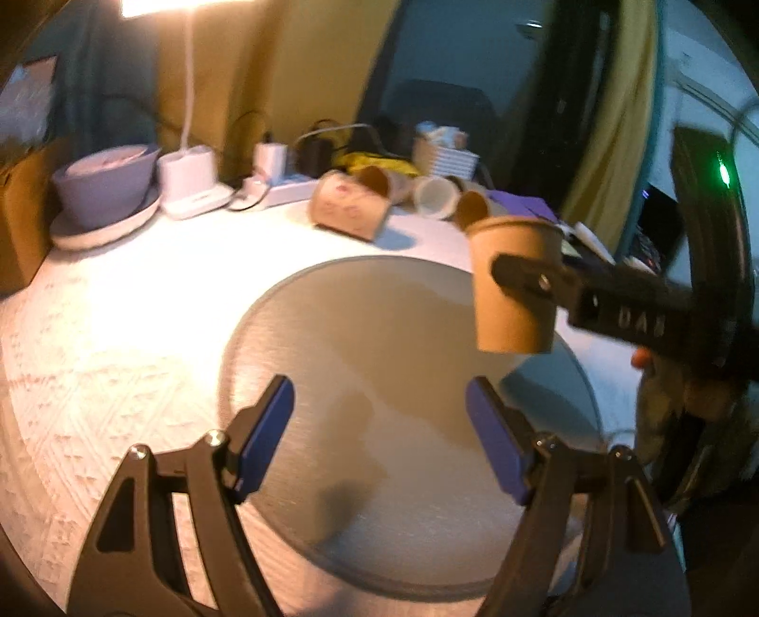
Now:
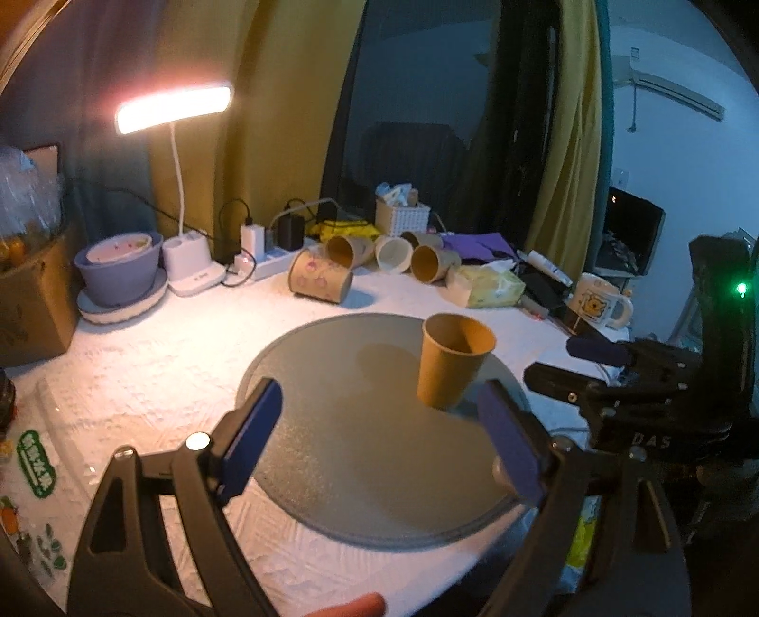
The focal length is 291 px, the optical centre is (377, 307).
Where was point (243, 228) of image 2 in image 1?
[260, 146]
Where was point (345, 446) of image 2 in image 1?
[385, 445]
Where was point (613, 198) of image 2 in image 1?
[646, 194]
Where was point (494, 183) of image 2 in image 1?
[532, 151]
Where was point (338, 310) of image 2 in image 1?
[370, 249]
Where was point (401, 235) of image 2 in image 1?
[445, 177]
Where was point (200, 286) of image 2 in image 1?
[199, 209]
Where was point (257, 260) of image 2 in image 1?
[272, 183]
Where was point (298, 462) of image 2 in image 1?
[312, 468]
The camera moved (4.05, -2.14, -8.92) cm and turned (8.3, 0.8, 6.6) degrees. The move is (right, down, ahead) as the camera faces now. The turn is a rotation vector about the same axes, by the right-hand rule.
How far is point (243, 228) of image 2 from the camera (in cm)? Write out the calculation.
In image 1: (260, 146)
Lens distortion: too large to triangulate
Depth by eye ≈ 47.0 cm
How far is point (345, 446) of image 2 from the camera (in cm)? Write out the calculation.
In image 1: (385, 445)
Lens distortion: too large to triangulate
Depth by eye ≈ 22.9 cm
